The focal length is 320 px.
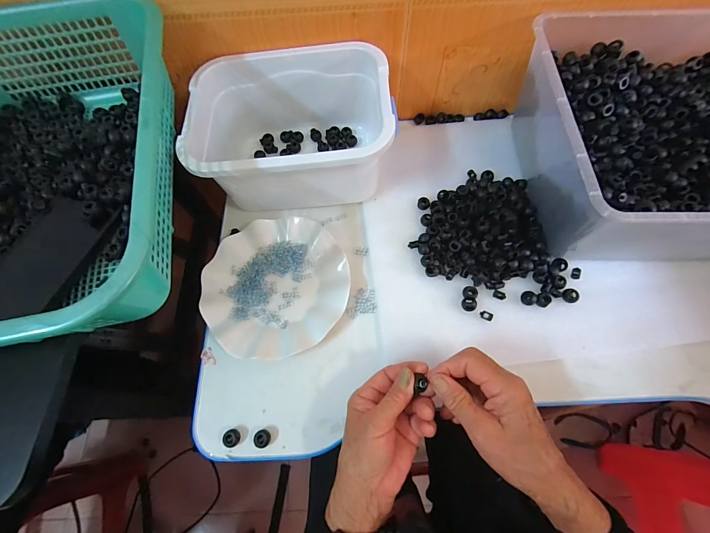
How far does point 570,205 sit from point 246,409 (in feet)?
1.377

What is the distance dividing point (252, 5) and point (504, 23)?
1.030ft

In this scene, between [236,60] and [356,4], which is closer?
[356,4]

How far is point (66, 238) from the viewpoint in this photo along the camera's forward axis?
334mm

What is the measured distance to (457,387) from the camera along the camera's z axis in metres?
0.293

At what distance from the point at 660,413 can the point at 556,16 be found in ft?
3.448

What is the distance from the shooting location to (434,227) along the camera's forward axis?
1.406ft

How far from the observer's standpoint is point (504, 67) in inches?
18.31

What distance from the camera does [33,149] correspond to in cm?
37.3

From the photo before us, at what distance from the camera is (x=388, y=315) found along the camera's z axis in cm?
39.7

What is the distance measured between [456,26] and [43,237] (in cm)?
53.6

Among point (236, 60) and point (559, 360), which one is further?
point (236, 60)

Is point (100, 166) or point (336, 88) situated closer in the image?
point (100, 166)

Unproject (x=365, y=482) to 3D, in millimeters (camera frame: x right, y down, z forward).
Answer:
(9, 188, 280)

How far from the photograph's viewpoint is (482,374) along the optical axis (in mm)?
286

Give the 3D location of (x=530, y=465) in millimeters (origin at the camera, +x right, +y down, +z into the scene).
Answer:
(135, 153, 246)

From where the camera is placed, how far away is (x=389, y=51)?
0.435 m

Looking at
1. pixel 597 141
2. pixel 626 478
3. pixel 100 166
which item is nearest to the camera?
pixel 100 166

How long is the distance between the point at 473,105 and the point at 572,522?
0.530 m

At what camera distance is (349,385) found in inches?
14.65

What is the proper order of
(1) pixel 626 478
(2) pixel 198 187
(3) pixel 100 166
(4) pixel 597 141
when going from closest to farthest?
(3) pixel 100 166
(4) pixel 597 141
(2) pixel 198 187
(1) pixel 626 478

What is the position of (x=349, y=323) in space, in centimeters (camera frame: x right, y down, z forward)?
(-0.7, 7.1, 40.0)

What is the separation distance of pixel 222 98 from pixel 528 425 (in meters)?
0.520
